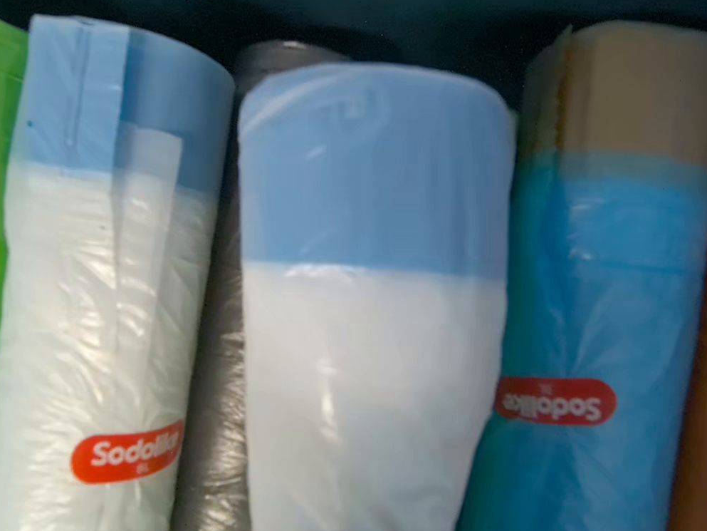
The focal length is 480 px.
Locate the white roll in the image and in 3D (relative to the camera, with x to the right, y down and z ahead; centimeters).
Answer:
(368, 349), at (0.2, 1.1, 6.7)

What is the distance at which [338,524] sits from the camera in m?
0.067

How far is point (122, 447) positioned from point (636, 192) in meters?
0.118

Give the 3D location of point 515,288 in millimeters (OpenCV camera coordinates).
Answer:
(37, 5, 113)

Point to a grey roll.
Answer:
[219,305]

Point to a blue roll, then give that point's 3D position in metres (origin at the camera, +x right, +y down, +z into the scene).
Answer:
[604,305], at (0.053, 0.008, 0.105)

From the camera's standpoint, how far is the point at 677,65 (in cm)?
10.8

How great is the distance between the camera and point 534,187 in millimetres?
114

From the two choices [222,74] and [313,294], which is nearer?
[313,294]

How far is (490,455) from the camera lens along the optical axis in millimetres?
111

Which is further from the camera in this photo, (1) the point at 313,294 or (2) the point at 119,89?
(2) the point at 119,89

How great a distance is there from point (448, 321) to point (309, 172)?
0.028m

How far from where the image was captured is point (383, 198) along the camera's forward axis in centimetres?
6.8

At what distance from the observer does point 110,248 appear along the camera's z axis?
94 mm

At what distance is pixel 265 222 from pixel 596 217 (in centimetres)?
7.2

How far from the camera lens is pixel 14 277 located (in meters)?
0.097

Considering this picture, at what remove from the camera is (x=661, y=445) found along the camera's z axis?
106mm

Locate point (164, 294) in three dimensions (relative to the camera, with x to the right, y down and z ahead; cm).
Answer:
(-4.0, 0.6, 9.8)

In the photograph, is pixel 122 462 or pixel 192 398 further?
pixel 192 398

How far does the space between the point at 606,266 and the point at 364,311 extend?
0.064 metres
